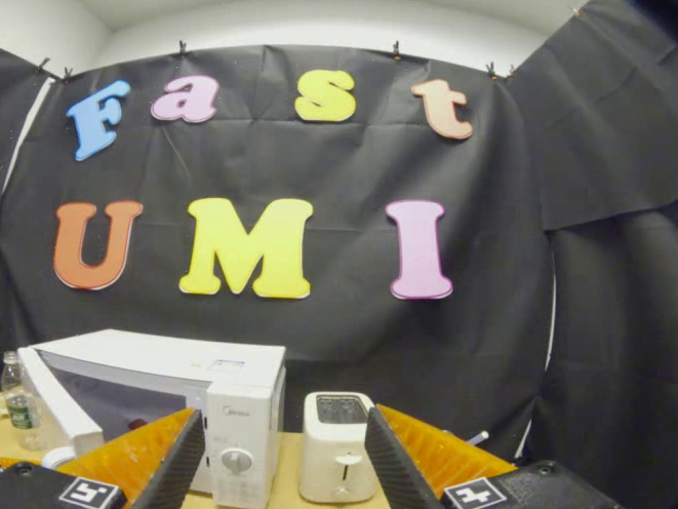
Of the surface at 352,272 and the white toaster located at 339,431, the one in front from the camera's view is the white toaster located at 339,431.
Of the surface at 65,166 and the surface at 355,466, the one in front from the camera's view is the surface at 355,466.
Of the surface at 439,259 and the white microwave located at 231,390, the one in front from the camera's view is the white microwave located at 231,390.
